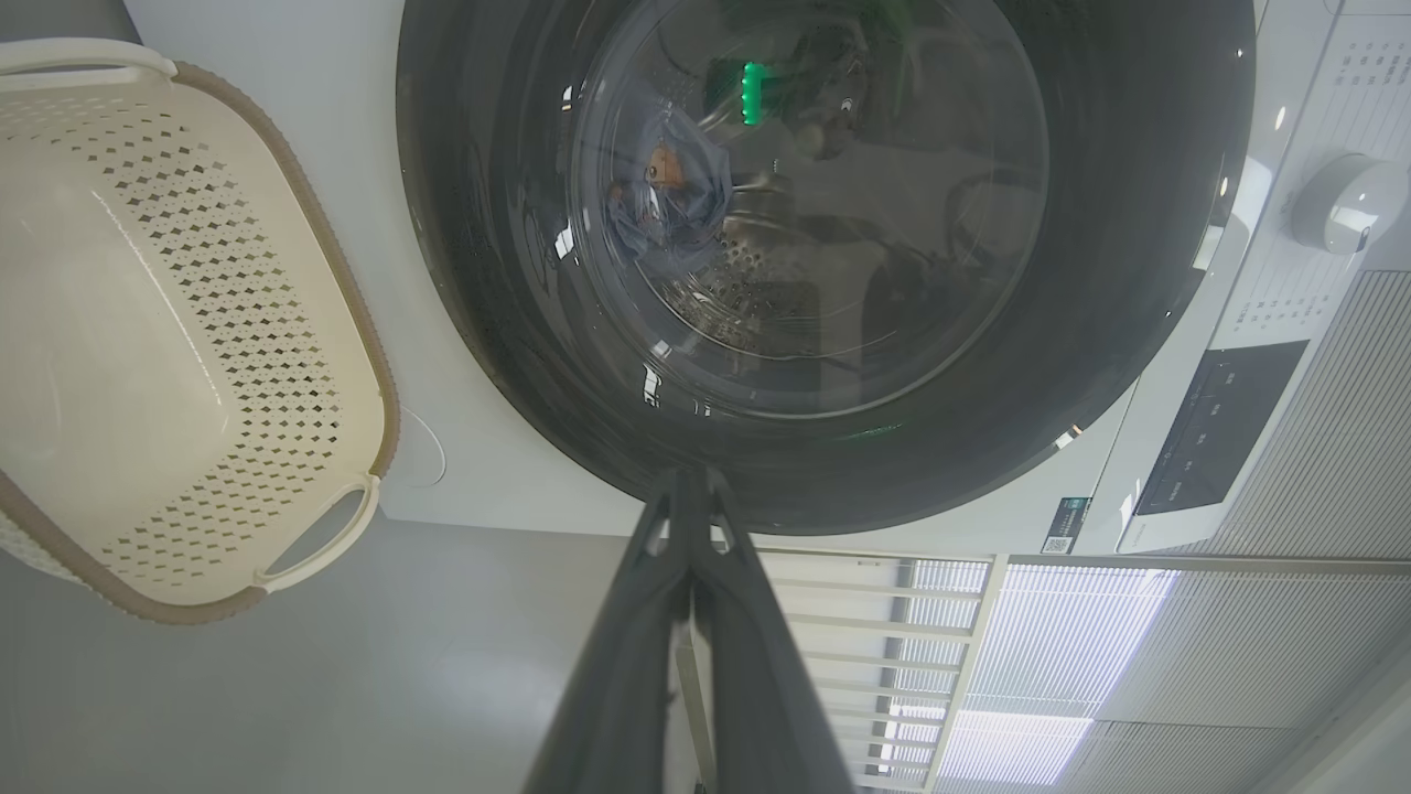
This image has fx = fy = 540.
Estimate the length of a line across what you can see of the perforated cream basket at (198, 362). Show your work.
Actual size ≈ 30.7 cm
Endpoints: (198, 68), (198, 622)
Size in the image = 622 − 68 = 554 px
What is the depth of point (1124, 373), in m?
0.32
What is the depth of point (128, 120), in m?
0.28
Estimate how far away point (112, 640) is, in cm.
34.1
